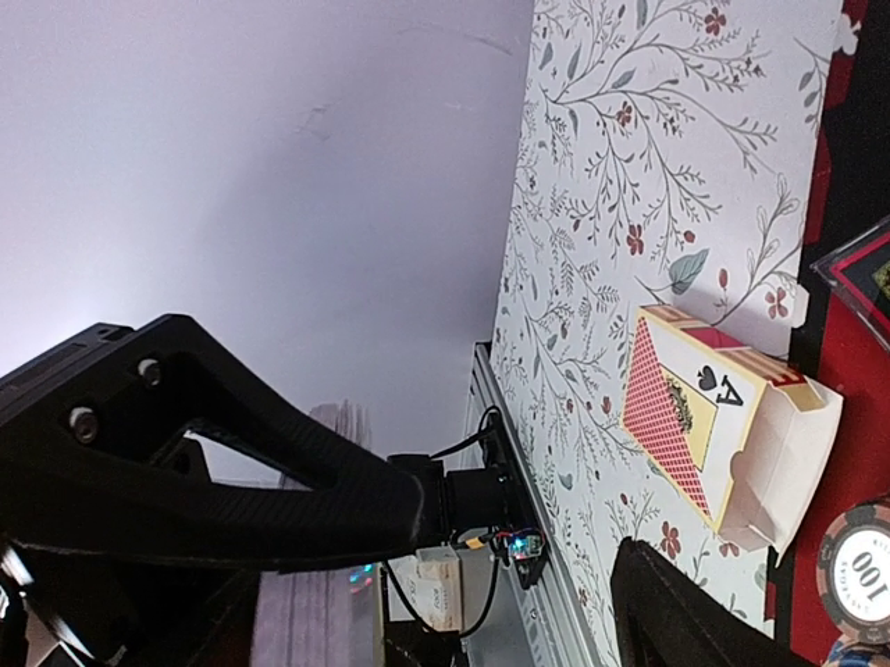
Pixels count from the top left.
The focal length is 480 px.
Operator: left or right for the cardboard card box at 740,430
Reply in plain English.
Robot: In this image, the cardboard card box at 740,430 sits on the gripper's right.
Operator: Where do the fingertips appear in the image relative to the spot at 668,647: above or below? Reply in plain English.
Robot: The fingertips appear above the spot at 668,647 in the image.
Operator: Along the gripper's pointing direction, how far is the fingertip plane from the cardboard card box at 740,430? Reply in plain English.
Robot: In the pointing direction, the distance still to close between the jaws and the cardboard card box at 740,430 is 47 mm.
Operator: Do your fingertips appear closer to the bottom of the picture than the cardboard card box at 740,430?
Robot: Yes.
